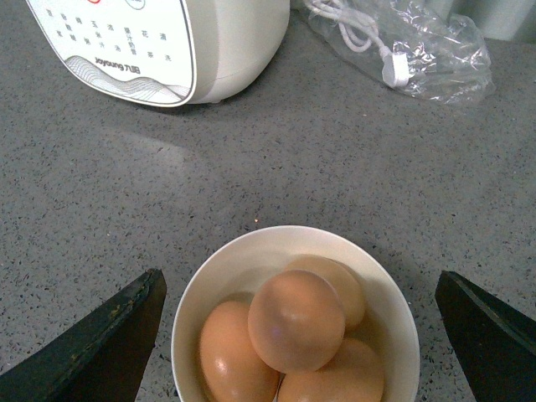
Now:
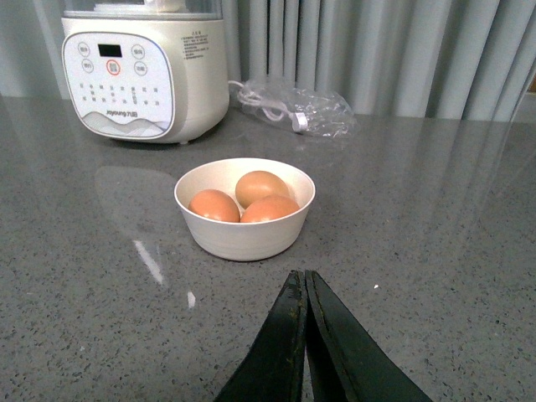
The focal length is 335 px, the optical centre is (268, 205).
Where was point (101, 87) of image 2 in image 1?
[79, 21]
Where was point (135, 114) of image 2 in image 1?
[136, 69]
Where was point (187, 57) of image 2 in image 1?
out of view
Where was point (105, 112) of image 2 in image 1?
[94, 60]
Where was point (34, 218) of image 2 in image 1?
out of view
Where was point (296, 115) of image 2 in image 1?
[393, 57]
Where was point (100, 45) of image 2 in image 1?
out of view
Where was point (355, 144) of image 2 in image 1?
[479, 125]
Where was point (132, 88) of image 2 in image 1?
[126, 29]
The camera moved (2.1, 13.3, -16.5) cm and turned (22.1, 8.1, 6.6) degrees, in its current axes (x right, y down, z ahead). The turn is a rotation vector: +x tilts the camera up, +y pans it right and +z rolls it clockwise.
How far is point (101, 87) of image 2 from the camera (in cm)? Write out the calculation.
Match in image 1: (79, 21)
Lens distortion: small
With the camera's turn undone = (79, 21) rotated by (-22.1, -8.1, -6.6) degrees = (25, 180)
Disparity in y = 180 - 87 = 93 px
Pixels from centre = 180 - 205 = -25 px
Depth = (focal length · move down - pixels from centre · move ahead) / disparity = (335 · 13.3 - (-25) · (-16.5)) / 93 = (4455.5 - 412.5) / 93 = 4043 / 93 = 43.5 cm
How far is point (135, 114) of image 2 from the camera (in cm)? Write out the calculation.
Match in image 1: (136, 69)
Lens distortion: small
With the camera's turn undone = (136, 69) rotated by (-22.1, -8.1, -6.6) degrees = (81, 219)
Disparity in y = 219 - 114 = 105 px
Pixels from centre = 219 - 205 = 14 px
Depth = (focal length · move down - pixels from centre · move ahead) / disparity = (335 · 13.3 - 14 · (-16.5)) / 105 = (4455.5 - (-231)) / 105 = 4686.5 / 105 = 44.6 cm
